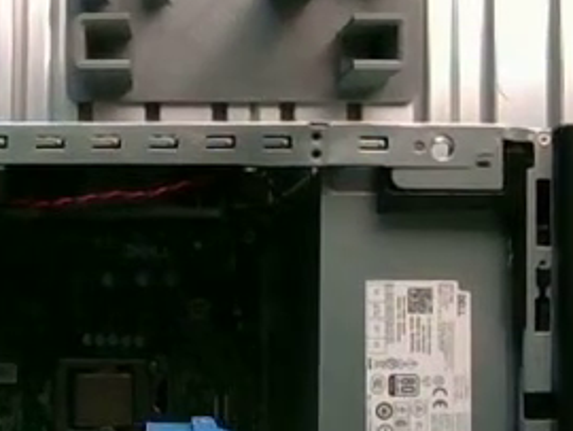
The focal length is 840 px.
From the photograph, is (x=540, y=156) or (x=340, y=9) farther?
(x=340, y=9)

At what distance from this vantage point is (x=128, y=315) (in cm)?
46.7

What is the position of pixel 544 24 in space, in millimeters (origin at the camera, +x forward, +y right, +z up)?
(532, 150, 112)

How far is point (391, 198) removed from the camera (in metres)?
0.35

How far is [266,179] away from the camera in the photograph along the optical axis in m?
0.43

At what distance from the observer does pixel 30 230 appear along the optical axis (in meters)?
0.46

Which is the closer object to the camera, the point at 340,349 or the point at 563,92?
the point at 340,349

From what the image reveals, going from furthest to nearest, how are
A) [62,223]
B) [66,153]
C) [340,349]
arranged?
[62,223] > [340,349] > [66,153]

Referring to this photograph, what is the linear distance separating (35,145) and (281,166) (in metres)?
0.10

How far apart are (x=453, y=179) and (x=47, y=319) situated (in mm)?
242

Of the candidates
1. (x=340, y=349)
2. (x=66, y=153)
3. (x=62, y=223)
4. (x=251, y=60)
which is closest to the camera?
(x=66, y=153)

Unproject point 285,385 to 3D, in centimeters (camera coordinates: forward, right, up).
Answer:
(44.9, -0.1, -9.1)

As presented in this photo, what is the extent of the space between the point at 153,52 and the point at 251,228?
11.7 cm

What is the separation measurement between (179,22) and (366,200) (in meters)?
0.20

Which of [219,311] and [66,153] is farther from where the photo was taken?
[219,311]

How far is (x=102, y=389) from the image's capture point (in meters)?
0.46

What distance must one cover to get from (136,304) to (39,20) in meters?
0.18

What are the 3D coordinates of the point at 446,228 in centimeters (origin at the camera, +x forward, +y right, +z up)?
(35.2, 6.3, -0.6)

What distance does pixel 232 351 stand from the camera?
1.562ft

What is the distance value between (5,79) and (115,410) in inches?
7.99

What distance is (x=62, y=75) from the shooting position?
485 millimetres

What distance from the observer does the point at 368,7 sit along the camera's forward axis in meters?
0.51

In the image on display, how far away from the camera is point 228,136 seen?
12.90 inches
